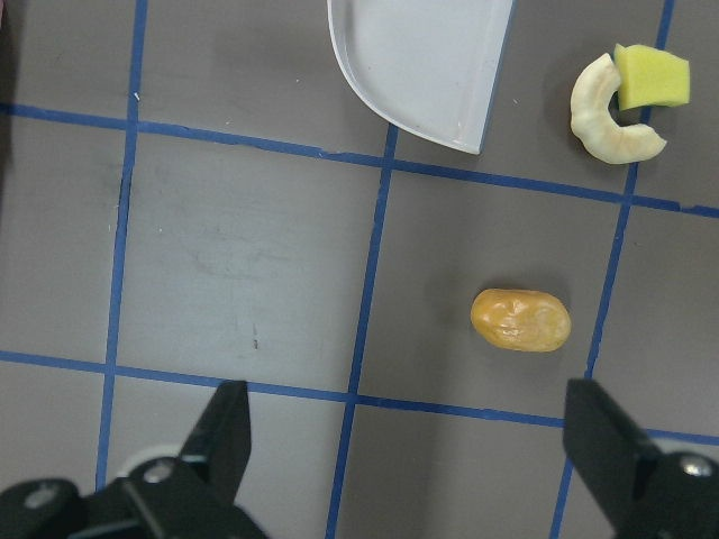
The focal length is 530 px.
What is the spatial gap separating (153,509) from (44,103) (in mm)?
504

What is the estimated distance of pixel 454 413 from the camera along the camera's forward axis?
537mm

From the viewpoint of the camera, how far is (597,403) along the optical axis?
0.126 metres

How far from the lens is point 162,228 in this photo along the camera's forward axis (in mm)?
496

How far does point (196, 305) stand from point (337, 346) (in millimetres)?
143

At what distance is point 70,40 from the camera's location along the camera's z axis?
1.536ft

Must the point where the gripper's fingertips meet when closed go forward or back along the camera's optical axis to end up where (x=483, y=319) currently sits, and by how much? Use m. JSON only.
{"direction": "forward", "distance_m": 0.324}

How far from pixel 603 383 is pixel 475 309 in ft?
0.555

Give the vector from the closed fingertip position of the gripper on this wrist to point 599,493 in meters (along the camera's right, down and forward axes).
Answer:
(0.043, 0.014, -0.036)

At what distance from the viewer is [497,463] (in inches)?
21.49

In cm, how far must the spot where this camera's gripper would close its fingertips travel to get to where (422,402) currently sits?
38.9

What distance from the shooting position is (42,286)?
49.9 centimetres

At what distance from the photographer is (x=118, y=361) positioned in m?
0.512

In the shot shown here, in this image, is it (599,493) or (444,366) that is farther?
(444,366)

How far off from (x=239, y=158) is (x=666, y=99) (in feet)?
1.292

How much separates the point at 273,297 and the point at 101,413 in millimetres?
208

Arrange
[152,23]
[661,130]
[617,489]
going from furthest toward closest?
[661,130], [152,23], [617,489]

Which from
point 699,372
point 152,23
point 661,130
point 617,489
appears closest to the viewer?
point 617,489

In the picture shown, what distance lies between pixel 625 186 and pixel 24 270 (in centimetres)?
58.2

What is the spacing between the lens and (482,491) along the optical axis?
21.64 inches

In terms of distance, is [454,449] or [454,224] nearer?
[454,224]

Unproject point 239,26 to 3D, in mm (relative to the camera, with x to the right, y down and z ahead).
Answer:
(-116, -217, 474)

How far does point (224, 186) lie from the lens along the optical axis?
49.3cm

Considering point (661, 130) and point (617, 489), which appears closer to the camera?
point (617, 489)

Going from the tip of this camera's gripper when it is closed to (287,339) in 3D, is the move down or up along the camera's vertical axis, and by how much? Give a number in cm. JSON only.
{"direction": "down", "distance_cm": 3.3}

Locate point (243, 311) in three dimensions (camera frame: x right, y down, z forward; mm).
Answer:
(-122, 43, 511)

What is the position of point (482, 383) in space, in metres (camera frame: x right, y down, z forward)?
(0.115, 0.118, 0.533)
